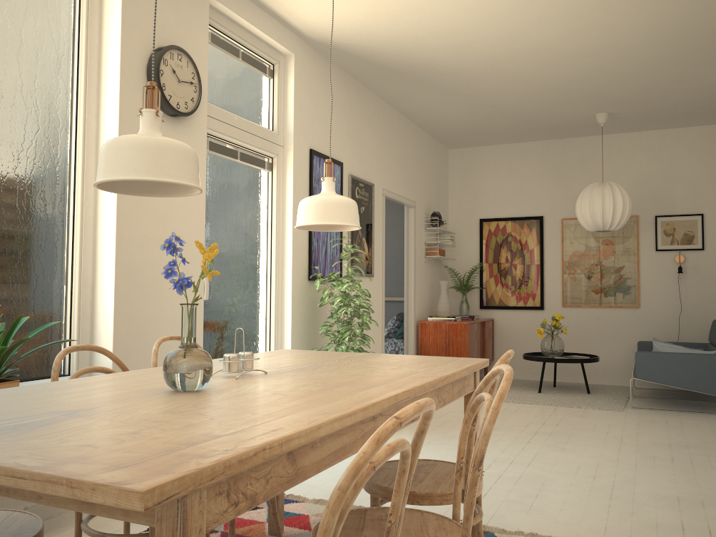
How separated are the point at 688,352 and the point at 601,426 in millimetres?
1272

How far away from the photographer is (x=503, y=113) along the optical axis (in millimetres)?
6577

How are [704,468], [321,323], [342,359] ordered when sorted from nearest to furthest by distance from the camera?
[342,359] → [704,468] → [321,323]

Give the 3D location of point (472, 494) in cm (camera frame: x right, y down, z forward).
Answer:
(25, 48, 136)

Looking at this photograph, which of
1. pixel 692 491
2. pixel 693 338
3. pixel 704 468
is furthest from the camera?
pixel 693 338

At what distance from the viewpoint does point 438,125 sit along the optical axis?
23.1 feet

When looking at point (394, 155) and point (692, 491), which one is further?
point (394, 155)

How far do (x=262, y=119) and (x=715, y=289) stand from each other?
5.31 metres

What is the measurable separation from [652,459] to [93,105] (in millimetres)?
3759

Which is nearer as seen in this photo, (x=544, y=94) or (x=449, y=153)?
(x=544, y=94)

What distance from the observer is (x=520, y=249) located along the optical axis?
773 centimetres

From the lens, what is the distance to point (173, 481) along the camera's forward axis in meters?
0.80

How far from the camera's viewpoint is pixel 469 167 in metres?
8.06

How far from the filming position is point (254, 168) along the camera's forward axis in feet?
14.2

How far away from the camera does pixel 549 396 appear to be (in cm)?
622

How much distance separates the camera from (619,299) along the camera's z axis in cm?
725

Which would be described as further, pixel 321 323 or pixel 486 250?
pixel 486 250

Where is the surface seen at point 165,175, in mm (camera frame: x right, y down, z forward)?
(-399, -193, 1309)

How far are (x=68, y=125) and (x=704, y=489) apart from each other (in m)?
3.68

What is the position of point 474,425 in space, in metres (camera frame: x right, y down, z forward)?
(0.33, 0.45, 1.82)

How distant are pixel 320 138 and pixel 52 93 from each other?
91.7 inches

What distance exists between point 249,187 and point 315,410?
125 inches

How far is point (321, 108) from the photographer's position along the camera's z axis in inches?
196
